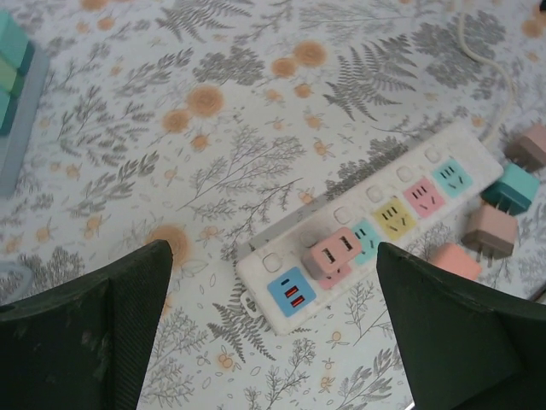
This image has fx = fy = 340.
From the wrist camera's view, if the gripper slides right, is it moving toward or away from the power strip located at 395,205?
toward
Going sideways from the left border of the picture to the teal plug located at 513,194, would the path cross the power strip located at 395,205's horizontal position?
yes
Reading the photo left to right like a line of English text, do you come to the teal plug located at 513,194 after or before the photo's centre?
after
